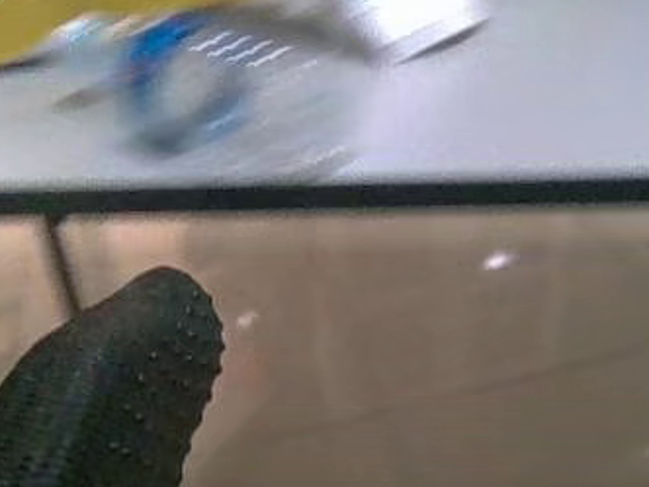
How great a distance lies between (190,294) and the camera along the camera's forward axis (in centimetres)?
9.7

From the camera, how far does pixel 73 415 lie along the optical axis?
0.070 m

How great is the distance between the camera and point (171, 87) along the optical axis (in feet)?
1.062

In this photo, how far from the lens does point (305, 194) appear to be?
0.305 m

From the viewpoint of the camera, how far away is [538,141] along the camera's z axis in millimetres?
315

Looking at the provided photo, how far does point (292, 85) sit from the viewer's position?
0.385 meters

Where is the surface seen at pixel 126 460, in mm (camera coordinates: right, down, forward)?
(-18, 20, 76)

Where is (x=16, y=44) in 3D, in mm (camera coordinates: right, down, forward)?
(-158, -103, 424)

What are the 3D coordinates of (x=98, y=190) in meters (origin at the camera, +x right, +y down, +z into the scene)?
(-0.087, -0.020, 0.318)

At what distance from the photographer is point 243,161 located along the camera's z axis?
12.61 inches

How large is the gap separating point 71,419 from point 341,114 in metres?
0.294

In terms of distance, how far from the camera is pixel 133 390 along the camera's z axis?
3.12 inches

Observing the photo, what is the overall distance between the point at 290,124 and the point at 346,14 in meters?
0.086

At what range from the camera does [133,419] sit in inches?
3.09
